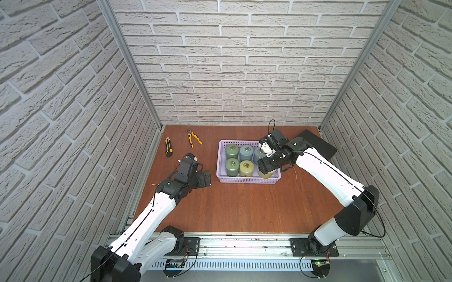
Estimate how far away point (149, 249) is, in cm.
53.1
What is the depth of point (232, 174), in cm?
98.0
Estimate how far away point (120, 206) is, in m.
0.854
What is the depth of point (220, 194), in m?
0.912
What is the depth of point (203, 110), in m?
1.167
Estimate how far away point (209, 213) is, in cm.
85.2
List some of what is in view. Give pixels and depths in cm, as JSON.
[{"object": "yellow black utility knife", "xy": [169, 151], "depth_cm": 106.8}, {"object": "yellow black pliers", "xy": [190, 133], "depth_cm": 116.3}]
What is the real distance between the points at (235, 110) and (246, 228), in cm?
72.5
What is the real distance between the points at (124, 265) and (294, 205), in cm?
75.4
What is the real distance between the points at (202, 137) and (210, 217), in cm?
52.9
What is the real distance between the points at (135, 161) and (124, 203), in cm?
22.8
